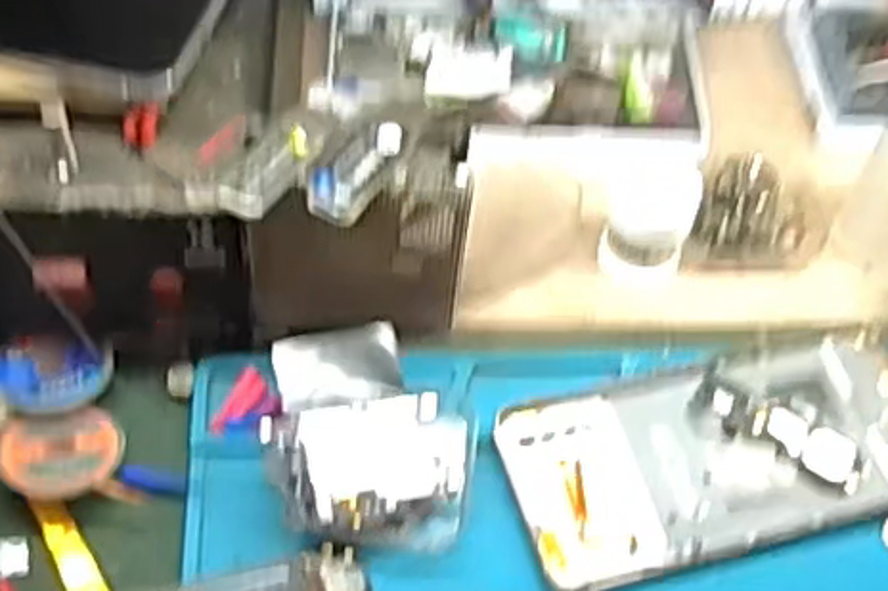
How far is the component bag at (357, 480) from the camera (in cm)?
40.3
